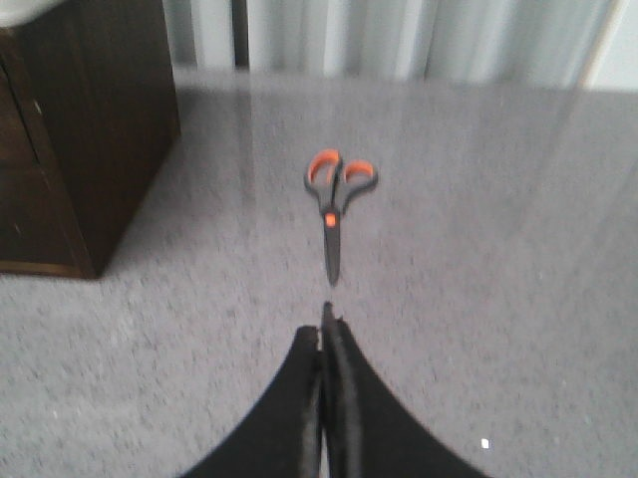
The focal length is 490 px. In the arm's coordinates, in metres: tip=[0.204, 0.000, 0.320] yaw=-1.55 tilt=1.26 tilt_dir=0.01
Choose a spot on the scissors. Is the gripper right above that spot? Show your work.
Scissors: at (344, 181)
Going straight down, the gripper lands: below the image
Offset right in the image ≈ 0.030 m
Offset up in the image ≈ 0.364 m
Image right, in the arm's axes = (cos(yaw), sin(yaw)) = (cos(-1.55), sin(-1.55)) = (0.021, -1.000)
Image up, in the arm's axes = (-sin(yaw), cos(yaw)) = (1.000, 0.021)
Move = offset right × image right + offset up × image up = 0.030 × (0.021, -1.000) + 0.364 × (1.000, 0.021) = (0.365, -0.022) m
Goal = tip + move = (0.204, 0.000) + (0.365, -0.022) = (0.569, -0.022) m
Length of the move = √(0.365² + (-0.022)²) = 0.366 m
Lined up (within 0.02 m)? 0.366 ≥ 0.02, so no
